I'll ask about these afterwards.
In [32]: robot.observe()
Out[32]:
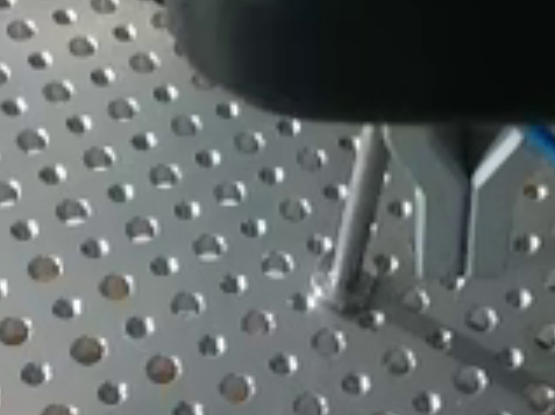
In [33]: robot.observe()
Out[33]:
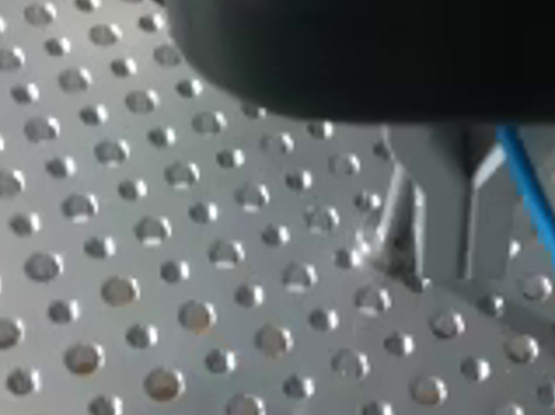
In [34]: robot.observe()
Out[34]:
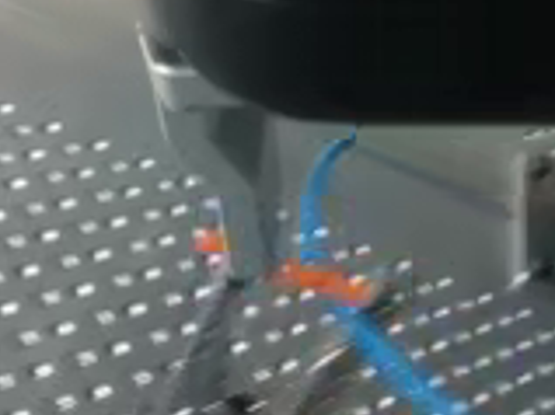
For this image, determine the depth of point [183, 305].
It's about 15.8 inches away.
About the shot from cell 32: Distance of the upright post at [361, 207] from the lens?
10.4 inches from the camera.
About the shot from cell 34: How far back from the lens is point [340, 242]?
Point [340, 242] sits about 18.1 inches away.
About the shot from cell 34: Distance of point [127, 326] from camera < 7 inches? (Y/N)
N
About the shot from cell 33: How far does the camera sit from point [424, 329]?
Approximately 10.5 inches.
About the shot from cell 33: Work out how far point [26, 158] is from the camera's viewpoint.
It's about 11.4 inches away.
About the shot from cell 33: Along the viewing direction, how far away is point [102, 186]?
Approximately 11.3 inches.
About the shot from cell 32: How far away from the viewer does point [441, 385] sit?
About 11.2 inches.
